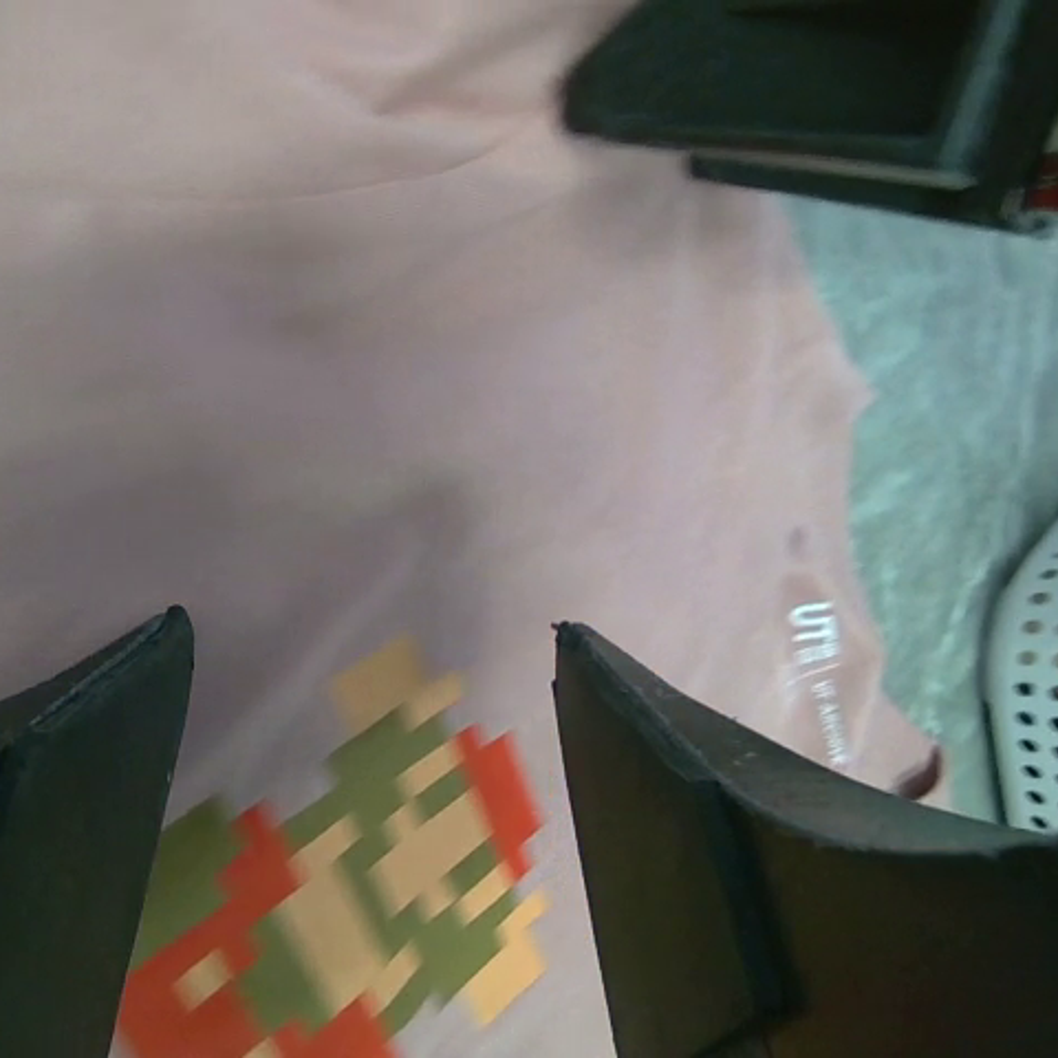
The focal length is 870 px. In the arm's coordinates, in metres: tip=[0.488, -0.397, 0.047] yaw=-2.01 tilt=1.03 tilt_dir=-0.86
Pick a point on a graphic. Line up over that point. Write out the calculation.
Graphic: pixel (298, 937)
Where the gripper would land: (307, 626)
Error right in the image ≈ 0.001 m
Error up in the image ≈ -0.061 m
Image right, in the arm's axes = (cos(yaw), sin(yaw)) = (cos(-2.01), sin(-2.01)) = (-0.425, -0.905)
Image up, in the arm's axes = (-sin(yaw), cos(yaw)) = (0.905, -0.425)
Move = error right × image right + error up × image up = 0.001 × (-0.425, -0.905) + (-0.061) × (0.905, -0.425) = (-0.056, 0.025) m
Goal = tip + move = (0.488, -0.397) + (-0.056, 0.025) = (0.432, -0.372) m
Distance to move = √((-0.056)² + 0.025²) = 0.061 m
Already lined up (within 0.02 m)? 0.061 ≥ 0.02, so no
